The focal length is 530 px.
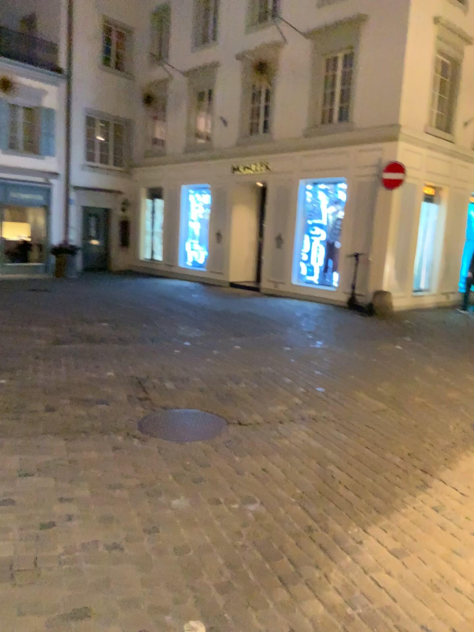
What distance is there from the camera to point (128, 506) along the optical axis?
2910 mm

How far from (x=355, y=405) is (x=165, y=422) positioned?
1793mm

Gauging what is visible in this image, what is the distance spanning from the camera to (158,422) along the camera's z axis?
4.32m

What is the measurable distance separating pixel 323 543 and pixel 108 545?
3.45 feet

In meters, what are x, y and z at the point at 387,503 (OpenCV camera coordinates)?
(0.89, 1.14, 3.09)

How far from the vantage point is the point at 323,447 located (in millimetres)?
3938

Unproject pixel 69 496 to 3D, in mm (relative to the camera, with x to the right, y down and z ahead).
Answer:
(-944, 1059, 2994)

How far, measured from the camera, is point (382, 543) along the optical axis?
2.67m

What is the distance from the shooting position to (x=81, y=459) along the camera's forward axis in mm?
3506

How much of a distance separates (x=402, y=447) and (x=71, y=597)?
2637mm

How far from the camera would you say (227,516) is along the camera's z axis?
9.39ft

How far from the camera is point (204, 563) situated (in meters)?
2.43

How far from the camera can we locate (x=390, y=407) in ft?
16.0

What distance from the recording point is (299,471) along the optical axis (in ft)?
11.5

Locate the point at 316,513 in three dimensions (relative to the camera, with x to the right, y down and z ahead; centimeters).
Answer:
(44, 114, 294)

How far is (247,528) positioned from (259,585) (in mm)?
453
